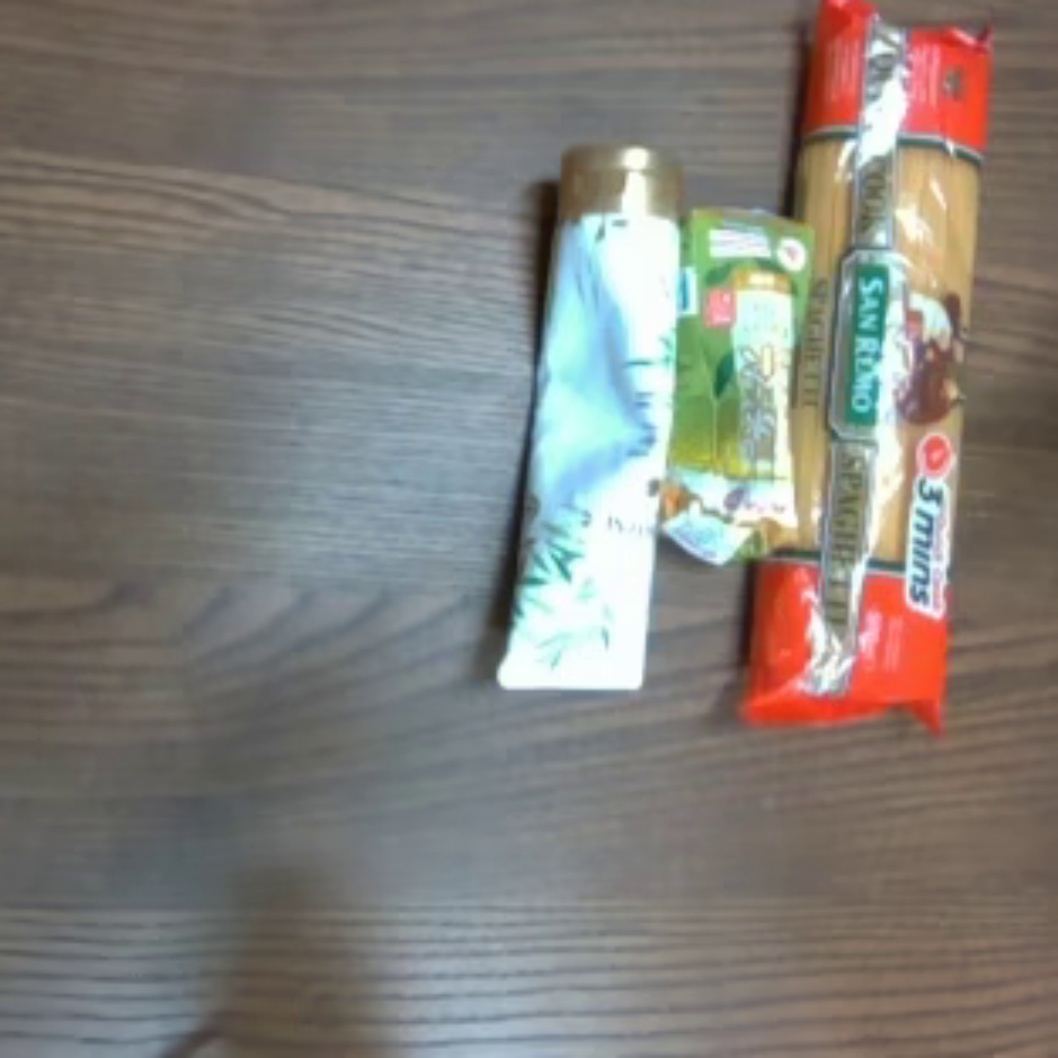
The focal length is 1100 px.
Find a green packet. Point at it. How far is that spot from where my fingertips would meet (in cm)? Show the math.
Where the fingertips would meet: pixel (501, 841), depth ~ 9.5 cm
Green packet: pixel (728, 515), depth ~ 41.9 cm
Forward = object depth - fingertip depth = 41.9 - 9.5 = 32.4 cm
Right of the fingertips ~ 8.3 cm
Down from the fingertips ~ -1.0 cm
Total distance = sqrt(forward**2 + right**2 + down**2) = sqrt(32.4**2 + 8.3**2 + (-1.0)**2) = 33.5 cm
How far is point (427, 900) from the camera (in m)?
0.433
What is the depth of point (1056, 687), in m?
0.498
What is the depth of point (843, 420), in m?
0.448
